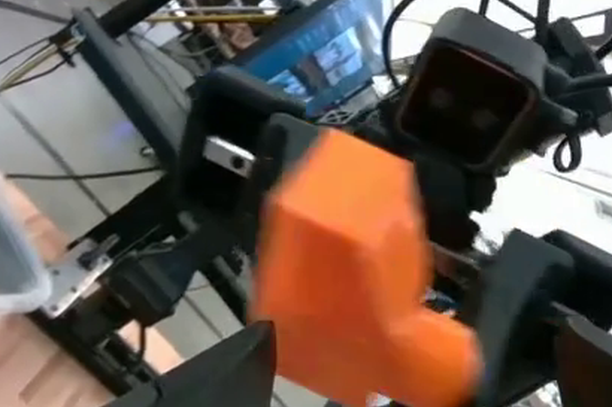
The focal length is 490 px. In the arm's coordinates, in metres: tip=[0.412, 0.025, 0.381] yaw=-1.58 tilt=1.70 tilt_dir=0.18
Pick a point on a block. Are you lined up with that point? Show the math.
Block: at (342, 279)
Where the gripper would land if lowered vertically: (383, 358)
Error right in the picture ≈ -0.022 m
Error up in the picture ≈ -0.007 m (measured parallel to the ground, though from here the point appears above the landing spot)
Picture right, in the arm's axes = (cos(yaw), sin(yaw)) = (cos(-1.58), sin(-1.58)) = (-0.009, -1.000)
Picture up, in the arm's axes = (-sin(yaw), cos(yaw)) = (1.000, -0.009)
Move = error right · picture right + error up · picture up = -0.022 · (-0.009, -1.000) + (-0.007) · (1.000, -0.009) = (-0.007, 0.022) m
Goal = tip + move = (0.412, 0.025) + (-0.007, 0.022) = (0.405, 0.047) m
Length of the move = √((-0.007)² + 0.022²) = 0.023 m
Lined up (within 0.02 m)? 0.023 ≥ 0.02, so no
